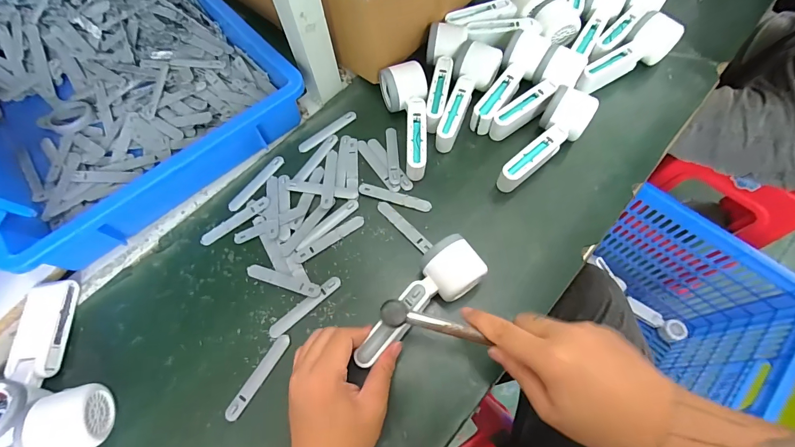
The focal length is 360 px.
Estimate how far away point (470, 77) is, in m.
0.476
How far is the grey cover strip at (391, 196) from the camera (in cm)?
46.6
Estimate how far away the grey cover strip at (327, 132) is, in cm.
50.6
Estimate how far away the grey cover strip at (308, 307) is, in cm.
41.7
